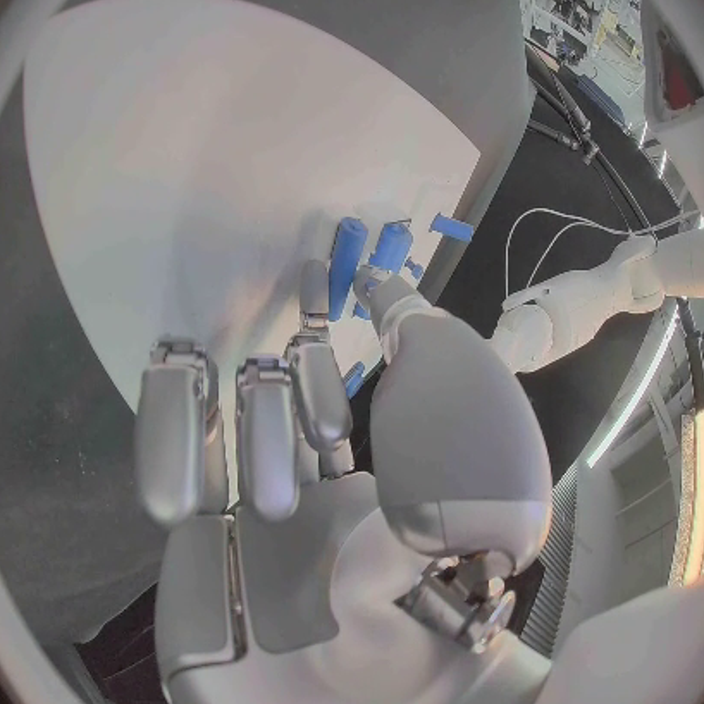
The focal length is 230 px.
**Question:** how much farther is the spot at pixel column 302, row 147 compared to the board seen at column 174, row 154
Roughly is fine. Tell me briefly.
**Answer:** It's 33mm farther away.

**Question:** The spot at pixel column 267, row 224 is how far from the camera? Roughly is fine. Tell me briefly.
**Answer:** Maybe 92mm.

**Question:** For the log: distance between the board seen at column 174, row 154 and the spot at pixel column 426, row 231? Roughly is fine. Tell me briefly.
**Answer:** About 253mm, straight-line.

